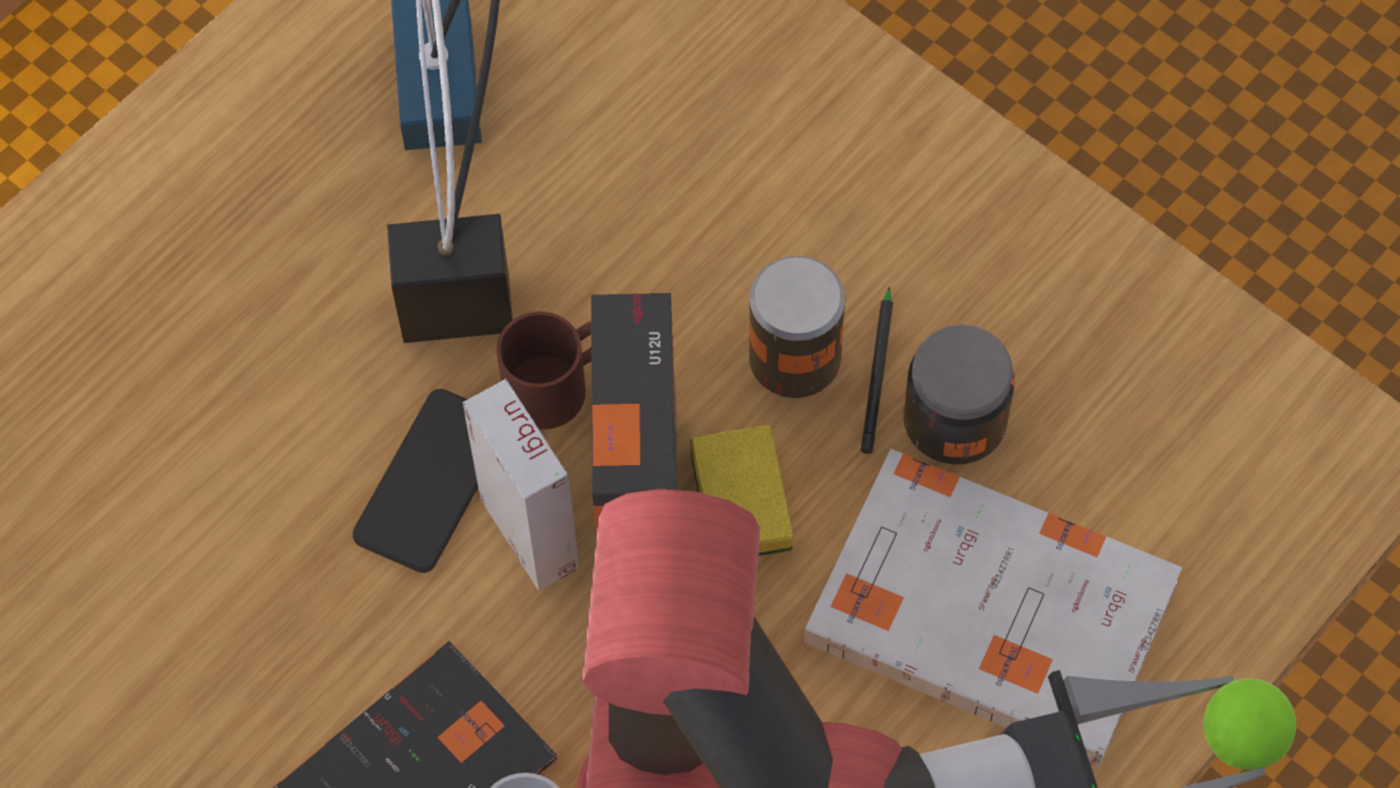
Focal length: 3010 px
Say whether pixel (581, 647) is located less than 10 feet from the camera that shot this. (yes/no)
Yes.
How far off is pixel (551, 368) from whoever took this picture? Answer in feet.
It's roughly 7.9 feet from the lens.
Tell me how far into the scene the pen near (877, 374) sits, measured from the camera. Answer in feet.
7.9 feet.
